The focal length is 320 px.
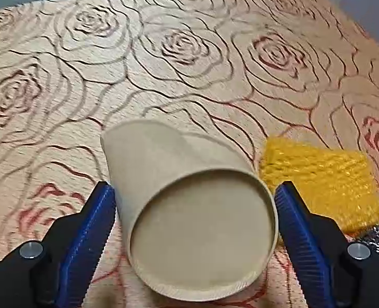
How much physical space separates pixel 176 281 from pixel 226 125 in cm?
15.2

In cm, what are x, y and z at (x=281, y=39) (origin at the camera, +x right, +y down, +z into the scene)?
(10.2, -12.2, 32.2)

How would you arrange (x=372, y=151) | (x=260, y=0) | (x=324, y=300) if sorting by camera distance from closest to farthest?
1. (x=324, y=300)
2. (x=372, y=151)
3. (x=260, y=0)

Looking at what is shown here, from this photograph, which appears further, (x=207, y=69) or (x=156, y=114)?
(x=207, y=69)

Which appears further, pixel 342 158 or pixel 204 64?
pixel 204 64

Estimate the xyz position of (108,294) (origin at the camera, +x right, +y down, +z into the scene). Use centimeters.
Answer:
(-4.2, 7.5, 15.4)

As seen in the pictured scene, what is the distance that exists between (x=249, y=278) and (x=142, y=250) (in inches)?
1.49

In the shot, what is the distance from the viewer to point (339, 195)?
0.570 feet

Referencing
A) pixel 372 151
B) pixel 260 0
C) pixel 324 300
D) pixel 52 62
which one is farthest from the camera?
pixel 260 0

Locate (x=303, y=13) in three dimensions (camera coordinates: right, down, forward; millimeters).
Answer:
(154, -184, 379)

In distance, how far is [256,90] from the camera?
0.264 meters

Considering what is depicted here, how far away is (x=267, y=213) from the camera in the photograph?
4.22 inches

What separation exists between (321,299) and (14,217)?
0.584 feet

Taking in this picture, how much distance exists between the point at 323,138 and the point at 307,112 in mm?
30

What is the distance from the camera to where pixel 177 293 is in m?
0.101

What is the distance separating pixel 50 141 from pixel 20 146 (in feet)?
0.081

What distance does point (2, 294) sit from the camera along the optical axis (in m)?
0.060

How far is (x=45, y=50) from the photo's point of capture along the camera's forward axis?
0.294 metres

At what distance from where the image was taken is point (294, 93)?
264 millimetres

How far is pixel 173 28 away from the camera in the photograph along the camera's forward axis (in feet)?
1.075

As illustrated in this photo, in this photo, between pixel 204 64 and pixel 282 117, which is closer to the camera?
pixel 282 117

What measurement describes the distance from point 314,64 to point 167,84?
149mm

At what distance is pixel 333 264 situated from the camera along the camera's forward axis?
7.4cm
